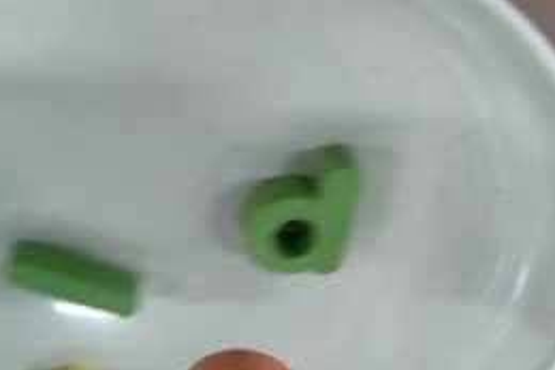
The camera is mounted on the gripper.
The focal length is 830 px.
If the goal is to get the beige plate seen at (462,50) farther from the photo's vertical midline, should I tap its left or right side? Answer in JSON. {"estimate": "left"}
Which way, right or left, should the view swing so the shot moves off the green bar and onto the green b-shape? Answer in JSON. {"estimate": "right"}
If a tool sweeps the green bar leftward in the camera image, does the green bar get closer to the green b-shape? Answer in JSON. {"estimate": "no"}
